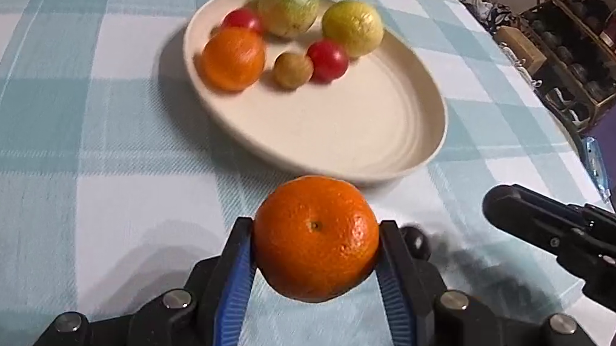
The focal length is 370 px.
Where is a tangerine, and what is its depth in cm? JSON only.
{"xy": [317, 247], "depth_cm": 10.4}
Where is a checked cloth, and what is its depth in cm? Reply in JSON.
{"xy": [23, 117], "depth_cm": 17.1}
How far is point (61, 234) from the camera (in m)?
0.144
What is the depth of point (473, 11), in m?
1.851
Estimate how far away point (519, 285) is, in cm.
22.4
